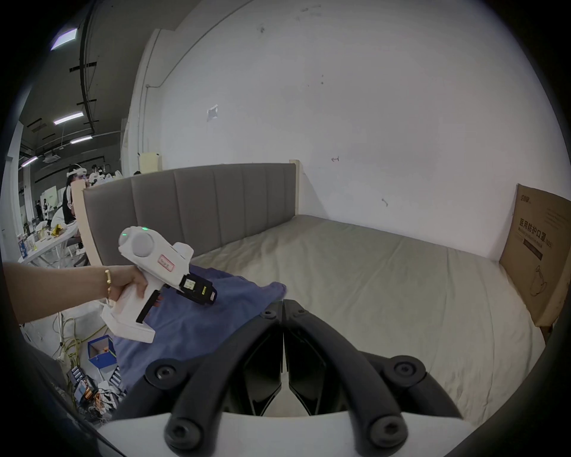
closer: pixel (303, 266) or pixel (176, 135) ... pixel (303, 266)
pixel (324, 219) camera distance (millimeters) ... 1129
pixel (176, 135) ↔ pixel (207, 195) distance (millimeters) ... 2987
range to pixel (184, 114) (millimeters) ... 2082
